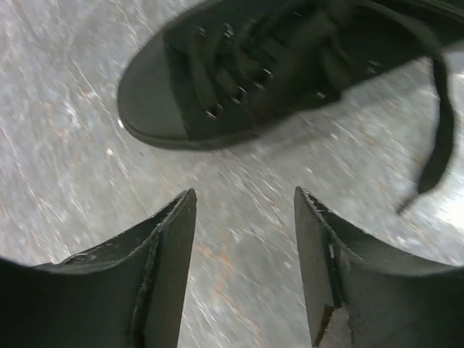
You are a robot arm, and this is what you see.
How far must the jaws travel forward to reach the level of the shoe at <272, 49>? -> 56 mm
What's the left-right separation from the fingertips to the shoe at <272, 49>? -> right: 13 mm
